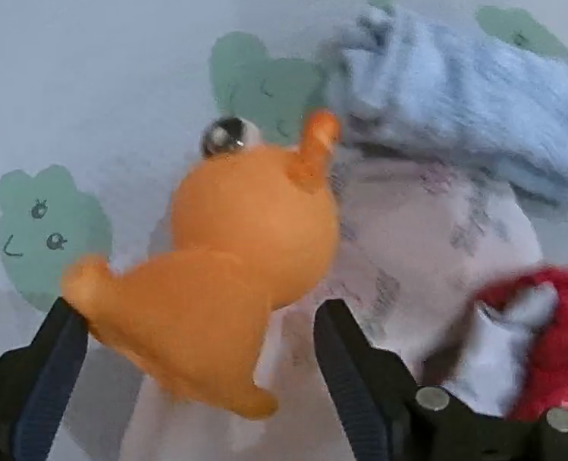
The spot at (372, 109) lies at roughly 12.5 cm from the camera.
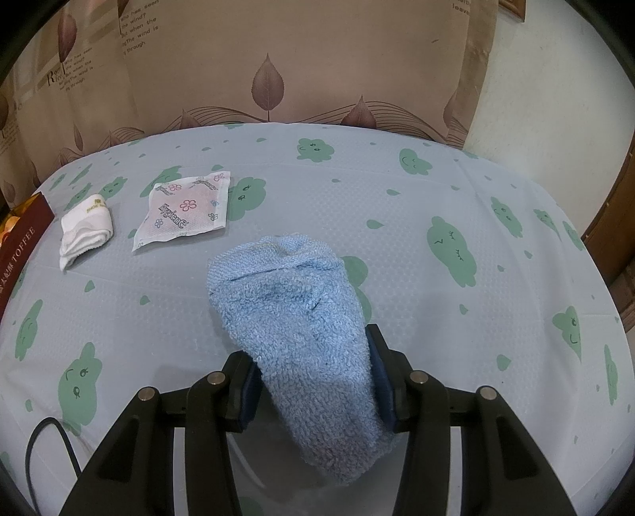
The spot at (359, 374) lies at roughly 8.6 cm from the camera.
